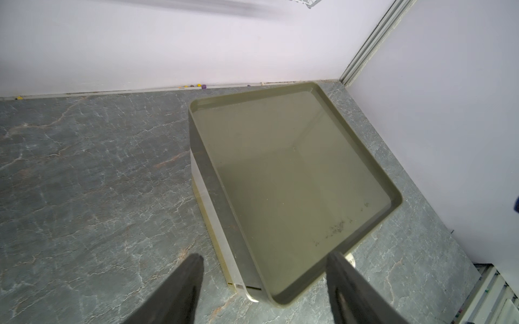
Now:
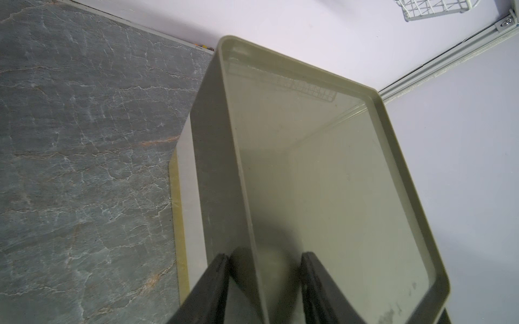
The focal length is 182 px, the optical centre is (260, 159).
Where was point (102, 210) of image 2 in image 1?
[139, 214]
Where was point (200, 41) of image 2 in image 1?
[182, 83]
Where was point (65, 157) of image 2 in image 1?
[110, 187]
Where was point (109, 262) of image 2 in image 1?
[151, 246]
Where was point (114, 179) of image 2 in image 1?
[143, 193]
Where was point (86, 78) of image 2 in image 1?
[112, 136]
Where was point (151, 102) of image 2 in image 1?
[155, 137]
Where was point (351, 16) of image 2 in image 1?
[287, 16]
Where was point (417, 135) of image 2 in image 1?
[398, 86]
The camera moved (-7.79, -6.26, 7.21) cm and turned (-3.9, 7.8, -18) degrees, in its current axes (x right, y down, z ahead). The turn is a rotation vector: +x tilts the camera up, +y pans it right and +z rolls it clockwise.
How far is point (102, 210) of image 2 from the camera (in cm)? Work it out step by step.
Same point in image 1: (139, 214)
Lens distortion: small
Without the rotation = (139, 214) rotated by (3.9, -7.8, 18) degrees = (91, 158)
Parallax in y = 158 - 210 = -52 px
Pixels from centre = 158 - 159 = -1 px
Depth = (focal length * move down - pixels from centre * move ahead) / parallax = (182 * (-6.26) - (-1) * 7.21) / (-52) = (-1139.32 - (-7.21)) / (-52) = -1132.11 / (-52) = 21.8 cm
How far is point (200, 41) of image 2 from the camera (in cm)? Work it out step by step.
Same point in image 1: (182, 83)
Lens distortion: small, but non-square pixels can throw off triangulation
Depth ≈ 37.4 cm
